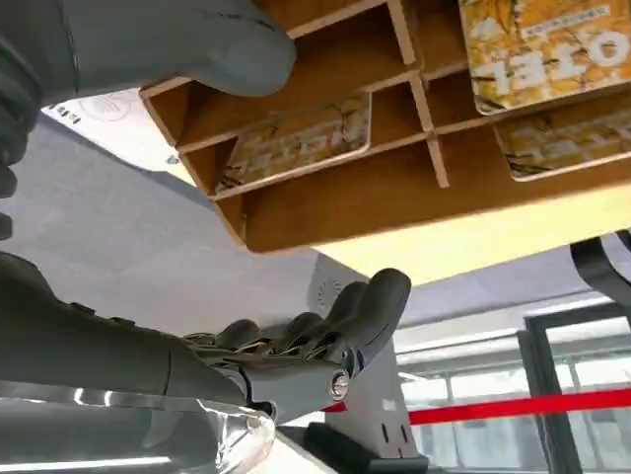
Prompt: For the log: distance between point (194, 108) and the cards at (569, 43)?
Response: 5.4 inches

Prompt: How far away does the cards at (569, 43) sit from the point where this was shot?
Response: 5.1 inches

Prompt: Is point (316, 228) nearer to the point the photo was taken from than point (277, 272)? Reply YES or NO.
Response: YES

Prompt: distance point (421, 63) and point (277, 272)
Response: 84.3 inches

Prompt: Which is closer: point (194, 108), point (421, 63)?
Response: Point (421, 63)

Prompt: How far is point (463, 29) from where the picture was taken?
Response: 5.6 inches

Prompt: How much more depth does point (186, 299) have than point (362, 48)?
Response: 94.4 inches

